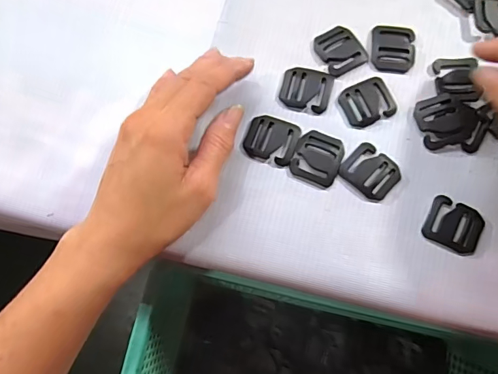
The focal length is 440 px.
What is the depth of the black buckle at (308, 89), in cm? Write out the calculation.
Endpoints: (281, 84), (329, 97)
Real size: about 3.5 cm
Size in the image = sqrt((329 - 281)^2 + (97 - 84)^2) = 50 px
Depth = focal length * real size / size in the image = 440 * 3.5 / 50 = 30.8 cm
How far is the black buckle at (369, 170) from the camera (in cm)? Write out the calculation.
Endpoints: (350, 154), (392, 188)
Real size: about 3.6 cm
Size in the image = sqrt((392 - 350)^2 + (188 - 154)^2) = 54 px
Depth = focal length * real size / size in the image = 440 * 3.6 / 54 = 29.3 cm
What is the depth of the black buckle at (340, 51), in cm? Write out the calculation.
Endpoints: (321, 60), (358, 40)
Real size: about 3.0 cm
Size in the image = sqrt((358 - 321)^2 + (60 - 40)^2) = 42 px
Depth = focal length * real size / size in the image = 440 * 3.0 / 42 = 31.4 cm
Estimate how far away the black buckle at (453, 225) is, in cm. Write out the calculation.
Endpoints: (428, 213), (480, 237)
Real size: about 3.6 cm
Size in the image = sqrt((480 - 428)^2 + (237 - 213)^2) = 57 px
Depth = focal length * real size / size in the image = 440 * 3.6 / 57 = 27.8 cm
